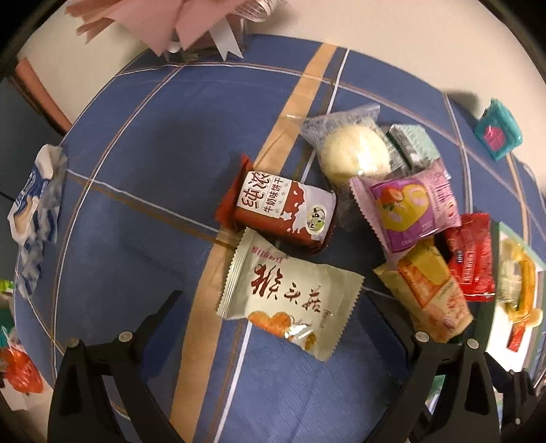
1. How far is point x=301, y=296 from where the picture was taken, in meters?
0.126 meters.
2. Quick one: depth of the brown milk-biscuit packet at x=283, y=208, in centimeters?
It's 13.5 centimeters away.
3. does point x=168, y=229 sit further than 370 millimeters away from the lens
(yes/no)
no
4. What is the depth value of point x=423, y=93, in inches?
The camera is 8.2 inches from point x=423, y=93.
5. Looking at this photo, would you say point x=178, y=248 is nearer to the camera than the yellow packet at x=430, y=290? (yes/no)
no
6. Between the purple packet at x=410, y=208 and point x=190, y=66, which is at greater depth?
Point x=190, y=66 is further.
